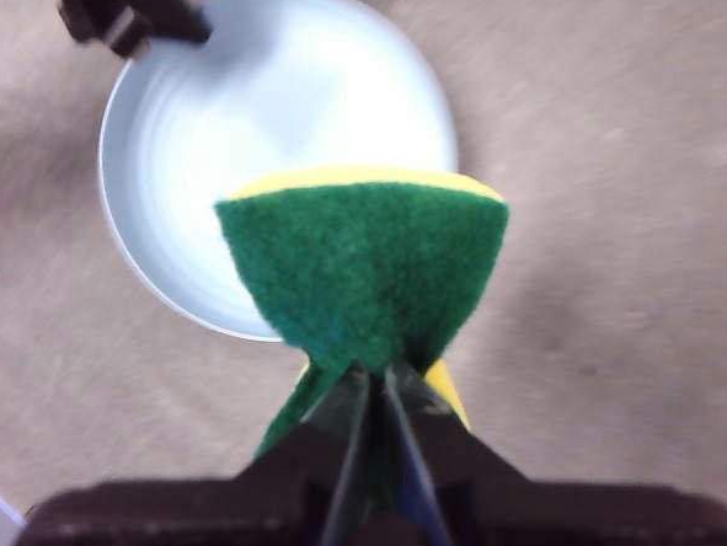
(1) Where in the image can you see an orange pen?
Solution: Not in frame
